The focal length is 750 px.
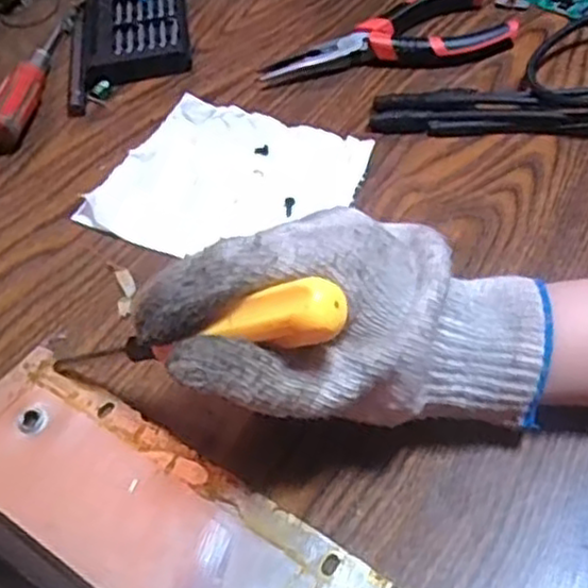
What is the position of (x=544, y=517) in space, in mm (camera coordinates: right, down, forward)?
(93, 83, 277)

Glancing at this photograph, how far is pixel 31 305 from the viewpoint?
373mm

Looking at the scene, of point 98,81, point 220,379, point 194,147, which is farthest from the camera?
point 98,81

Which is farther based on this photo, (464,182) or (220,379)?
(464,182)

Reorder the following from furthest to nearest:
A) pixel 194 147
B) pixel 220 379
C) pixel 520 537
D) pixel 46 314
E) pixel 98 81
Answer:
pixel 98 81 > pixel 194 147 > pixel 46 314 > pixel 520 537 > pixel 220 379

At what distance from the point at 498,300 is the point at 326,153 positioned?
15.6 cm

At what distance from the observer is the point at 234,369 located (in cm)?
24.7

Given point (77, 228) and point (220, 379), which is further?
point (77, 228)

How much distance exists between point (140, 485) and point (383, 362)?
0.382 feet

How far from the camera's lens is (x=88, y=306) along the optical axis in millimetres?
367

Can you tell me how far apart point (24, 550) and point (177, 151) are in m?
0.222

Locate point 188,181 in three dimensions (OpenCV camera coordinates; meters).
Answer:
(-0.056, -0.061, 0.409)

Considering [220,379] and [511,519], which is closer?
[220,379]

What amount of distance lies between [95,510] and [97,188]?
6.91 inches

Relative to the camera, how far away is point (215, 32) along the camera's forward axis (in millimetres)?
491

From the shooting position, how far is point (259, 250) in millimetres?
250

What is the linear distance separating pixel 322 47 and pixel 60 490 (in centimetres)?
28.5

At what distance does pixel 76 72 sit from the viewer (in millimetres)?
469

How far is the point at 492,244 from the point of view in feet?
1.171

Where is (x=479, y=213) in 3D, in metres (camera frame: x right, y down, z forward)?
(0.093, -0.041, 0.369)

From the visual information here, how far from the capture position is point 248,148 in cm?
41.7

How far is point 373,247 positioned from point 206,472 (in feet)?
0.377

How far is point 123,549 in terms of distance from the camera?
0.966ft
